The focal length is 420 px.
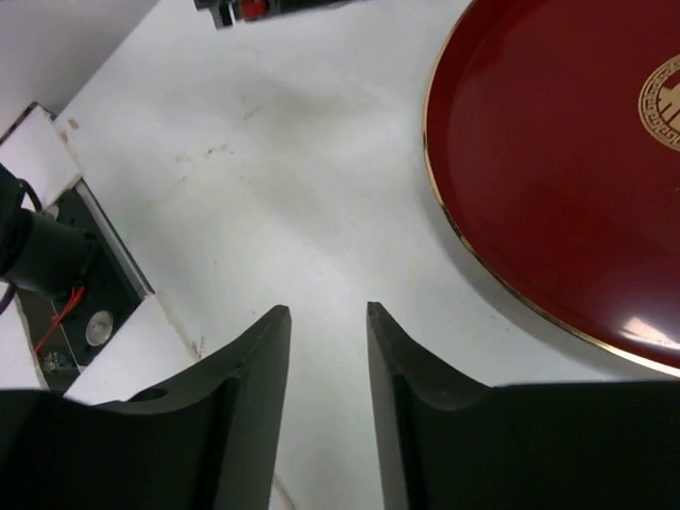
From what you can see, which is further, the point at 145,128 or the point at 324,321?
the point at 145,128

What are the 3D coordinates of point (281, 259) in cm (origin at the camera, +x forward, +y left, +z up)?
(29.7, 4.3, -0.1)

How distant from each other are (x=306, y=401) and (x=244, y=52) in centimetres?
33.3

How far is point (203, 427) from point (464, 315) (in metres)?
0.191

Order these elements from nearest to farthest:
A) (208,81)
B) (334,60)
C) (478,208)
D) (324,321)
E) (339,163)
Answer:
(478,208)
(324,321)
(339,163)
(334,60)
(208,81)

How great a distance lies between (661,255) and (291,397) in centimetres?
21.2

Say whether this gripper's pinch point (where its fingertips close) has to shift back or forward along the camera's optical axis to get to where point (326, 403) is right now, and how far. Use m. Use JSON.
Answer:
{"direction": "forward", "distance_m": 0.097}

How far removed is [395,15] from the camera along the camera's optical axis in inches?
13.23

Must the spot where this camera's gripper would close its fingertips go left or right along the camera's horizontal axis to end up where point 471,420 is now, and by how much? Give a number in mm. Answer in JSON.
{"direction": "right", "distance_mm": 18}

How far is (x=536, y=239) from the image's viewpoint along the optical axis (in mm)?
225

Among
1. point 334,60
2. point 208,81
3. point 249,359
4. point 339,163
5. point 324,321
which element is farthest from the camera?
point 208,81

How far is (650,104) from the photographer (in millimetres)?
225

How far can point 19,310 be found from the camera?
1.321 ft

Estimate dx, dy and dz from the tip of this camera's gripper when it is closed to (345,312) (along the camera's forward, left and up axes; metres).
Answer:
(0.113, -0.007, -0.014)

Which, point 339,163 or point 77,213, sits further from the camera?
point 77,213

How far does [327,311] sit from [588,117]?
192 mm

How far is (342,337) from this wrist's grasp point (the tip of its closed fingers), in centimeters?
11.2

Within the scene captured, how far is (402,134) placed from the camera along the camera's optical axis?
292 mm

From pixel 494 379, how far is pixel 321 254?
5.25 inches

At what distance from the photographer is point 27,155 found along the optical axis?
0.504m

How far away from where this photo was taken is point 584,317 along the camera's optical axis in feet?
0.659

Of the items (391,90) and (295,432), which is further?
(391,90)

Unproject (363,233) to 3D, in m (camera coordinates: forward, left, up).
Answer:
(0.277, -0.015, 0.017)

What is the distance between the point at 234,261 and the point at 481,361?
0.188 m

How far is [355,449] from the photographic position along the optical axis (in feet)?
0.755

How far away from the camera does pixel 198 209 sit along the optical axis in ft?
1.150

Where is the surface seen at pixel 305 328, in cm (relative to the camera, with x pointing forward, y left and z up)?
(26.9, 2.3, -4.5)
